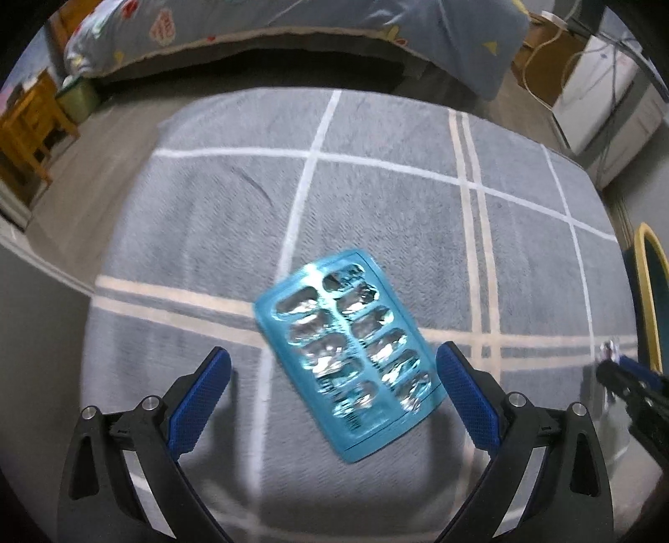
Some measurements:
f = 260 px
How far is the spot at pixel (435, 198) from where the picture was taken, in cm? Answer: 16.5 centimetres
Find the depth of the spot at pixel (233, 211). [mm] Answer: 153 millimetres
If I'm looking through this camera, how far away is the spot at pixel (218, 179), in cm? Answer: 16.3 centimetres
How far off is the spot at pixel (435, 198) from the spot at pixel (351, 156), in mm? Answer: 68 millimetres
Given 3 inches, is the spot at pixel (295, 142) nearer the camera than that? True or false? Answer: false
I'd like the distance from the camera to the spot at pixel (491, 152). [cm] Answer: 18.9 centimetres
